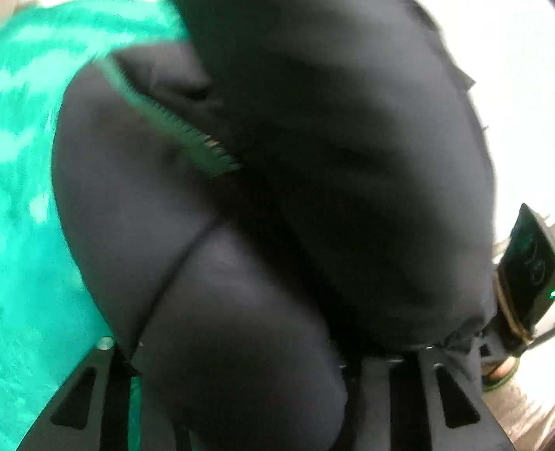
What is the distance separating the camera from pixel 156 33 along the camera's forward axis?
371 millimetres

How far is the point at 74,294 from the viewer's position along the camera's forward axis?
0.136m

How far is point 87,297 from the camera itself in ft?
0.465

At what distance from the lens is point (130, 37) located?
1.048ft

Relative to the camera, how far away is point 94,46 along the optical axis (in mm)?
254

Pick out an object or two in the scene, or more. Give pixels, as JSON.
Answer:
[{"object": "green zipper", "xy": [174, 121]}, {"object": "black puffer jacket", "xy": [307, 195]}, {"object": "green bedspread", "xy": [6, 215]}]
